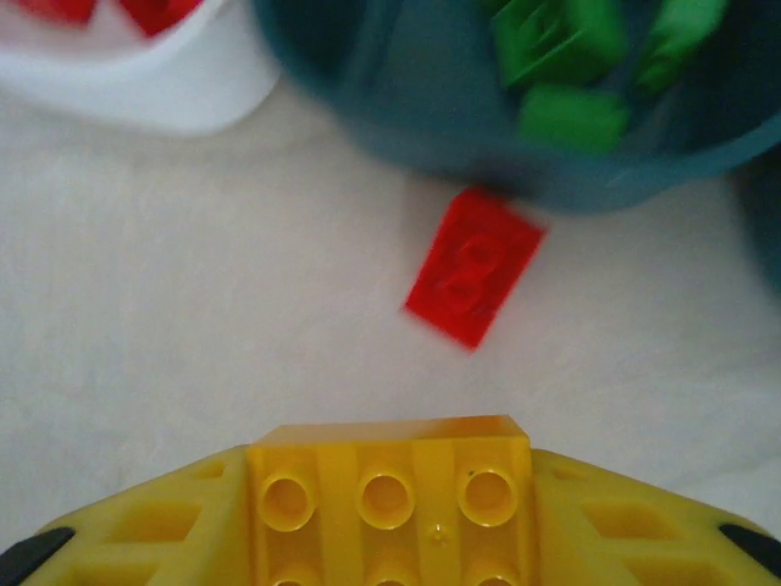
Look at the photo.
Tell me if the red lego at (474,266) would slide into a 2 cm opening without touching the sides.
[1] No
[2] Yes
[1] No
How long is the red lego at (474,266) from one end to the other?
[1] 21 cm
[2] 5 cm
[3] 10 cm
[2] 5 cm
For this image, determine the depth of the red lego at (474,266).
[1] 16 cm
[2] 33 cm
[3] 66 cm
[1] 16 cm
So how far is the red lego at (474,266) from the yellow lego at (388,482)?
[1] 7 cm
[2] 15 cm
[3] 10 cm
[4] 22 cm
[3] 10 cm
